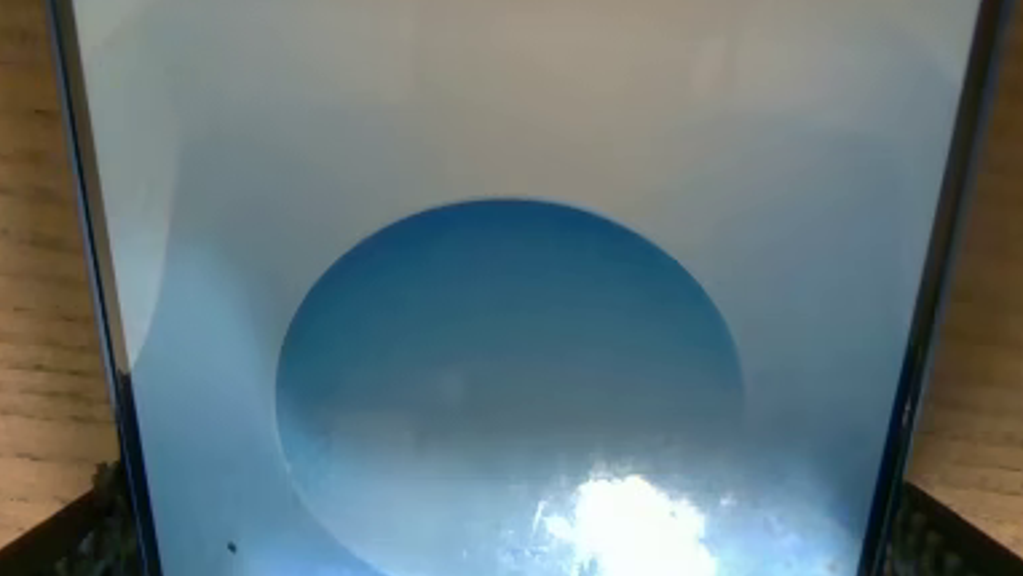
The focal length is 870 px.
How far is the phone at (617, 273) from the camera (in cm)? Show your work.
True span ≈ 7.4 cm
Endpoints: (92, 273), (946, 273)
Apparent span = 946 - 92 = 854 px
Distance = focal length × true span / apparent span = 870 × 7.4 / 854 = 7.5 cm
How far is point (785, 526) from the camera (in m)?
0.084
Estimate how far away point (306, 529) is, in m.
0.085
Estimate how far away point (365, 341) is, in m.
0.077
